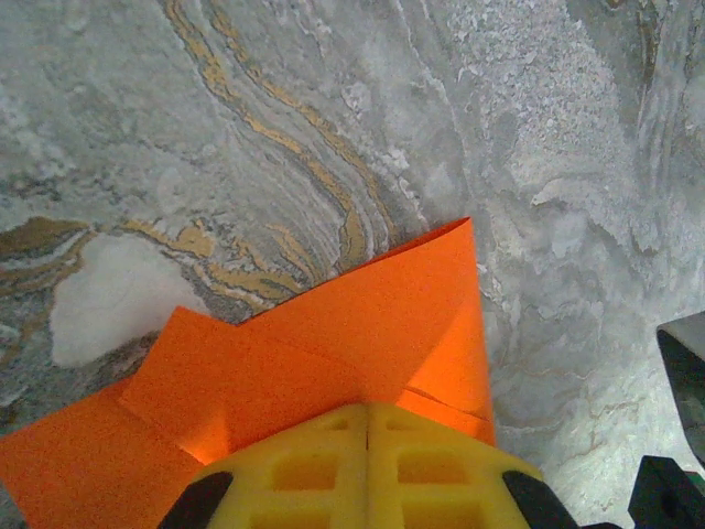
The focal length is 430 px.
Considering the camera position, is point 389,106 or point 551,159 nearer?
point 389,106

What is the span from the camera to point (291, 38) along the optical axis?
0.238 feet

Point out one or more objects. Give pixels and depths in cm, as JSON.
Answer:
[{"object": "partly folded orange paper sheet", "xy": [364, 319], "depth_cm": 8.9}]

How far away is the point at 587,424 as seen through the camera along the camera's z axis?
0.584 ft

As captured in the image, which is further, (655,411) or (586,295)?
(655,411)

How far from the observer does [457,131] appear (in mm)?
102

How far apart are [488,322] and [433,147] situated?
0.053m

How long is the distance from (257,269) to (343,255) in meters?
0.018

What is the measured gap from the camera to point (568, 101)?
0.436 feet

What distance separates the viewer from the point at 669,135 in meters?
0.193

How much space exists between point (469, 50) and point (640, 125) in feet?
0.366

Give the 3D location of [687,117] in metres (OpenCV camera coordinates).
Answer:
(0.159, -0.071, 0.206)

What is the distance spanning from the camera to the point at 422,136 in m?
0.095

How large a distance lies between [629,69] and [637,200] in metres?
0.052

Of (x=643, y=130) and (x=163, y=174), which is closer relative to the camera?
(x=163, y=174)

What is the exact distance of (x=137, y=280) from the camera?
0.205ft

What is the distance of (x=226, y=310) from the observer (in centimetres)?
7.2

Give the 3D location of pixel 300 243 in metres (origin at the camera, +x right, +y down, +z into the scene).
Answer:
(-0.011, -0.004, 0.079)
